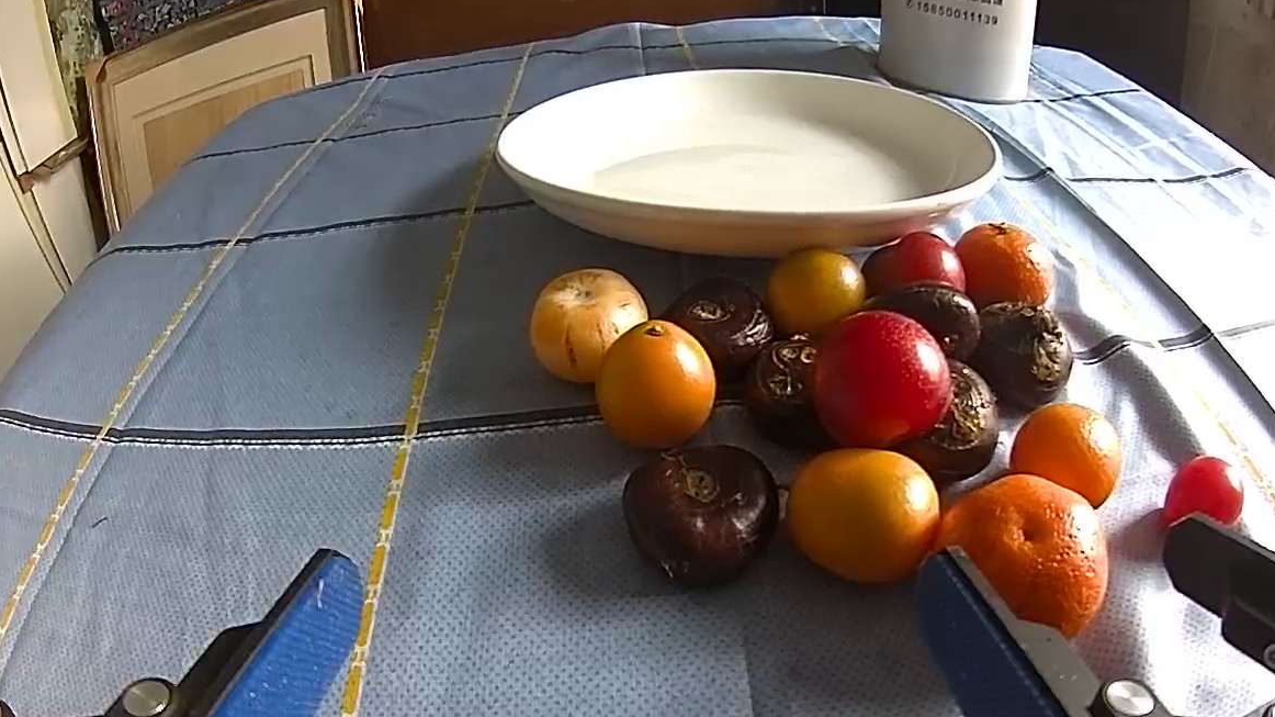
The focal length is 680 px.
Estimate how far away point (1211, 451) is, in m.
0.182
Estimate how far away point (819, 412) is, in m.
0.183
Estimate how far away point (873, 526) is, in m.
0.153
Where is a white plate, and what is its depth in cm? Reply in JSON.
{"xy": [704, 163], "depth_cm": 36.9}
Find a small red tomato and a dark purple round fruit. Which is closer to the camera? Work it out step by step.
Small red tomato: at (1210, 490), depth ≈ 14.8 cm
Dark purple round fruit: at (699, 510), depth ≈ 17.0 cm
Compare the depths: 14.8 < 17.0
Closer to the camera: small red tomato
